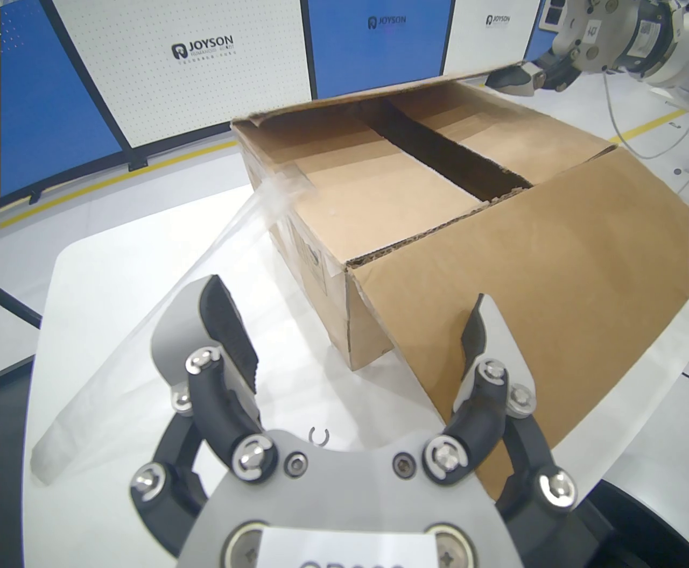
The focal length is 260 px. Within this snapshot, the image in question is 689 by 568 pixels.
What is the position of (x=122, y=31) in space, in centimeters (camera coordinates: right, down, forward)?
(-137.7, -152.3, 135.3)

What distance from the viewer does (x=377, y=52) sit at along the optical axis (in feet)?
7.31

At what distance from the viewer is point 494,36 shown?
8.741 feet

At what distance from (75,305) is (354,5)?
2.77m

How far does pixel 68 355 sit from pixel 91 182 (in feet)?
7.45

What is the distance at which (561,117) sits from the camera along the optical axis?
7.816 ft

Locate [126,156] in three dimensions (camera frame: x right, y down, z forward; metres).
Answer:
(-1.659, -0.948, 1.791)

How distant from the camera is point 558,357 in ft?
0.41

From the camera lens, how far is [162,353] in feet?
0.25

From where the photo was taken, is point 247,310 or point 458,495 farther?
point 247,310

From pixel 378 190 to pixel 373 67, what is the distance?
2877 mm

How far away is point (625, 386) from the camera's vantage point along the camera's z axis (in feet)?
0.81

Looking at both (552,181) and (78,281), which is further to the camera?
(78,281)

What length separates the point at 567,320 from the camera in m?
0.14

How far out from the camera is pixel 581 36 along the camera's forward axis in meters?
0.20

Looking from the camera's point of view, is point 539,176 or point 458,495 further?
point 539,176

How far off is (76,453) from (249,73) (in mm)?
2455
